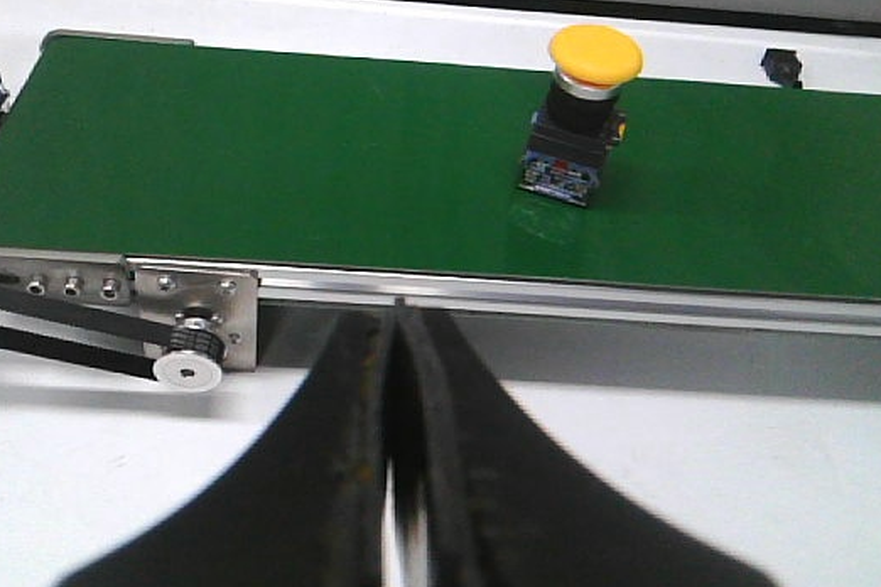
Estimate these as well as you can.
(1) Width across the yellow button at (594, 54), please. Answer in meters. No need to be exact. Leave out the unit.
Solution: 0.04
(2) distance from camera to the yellow button at (594, 54), in meters? No need to be exact. Leave out the unit.
Solution: 0.33
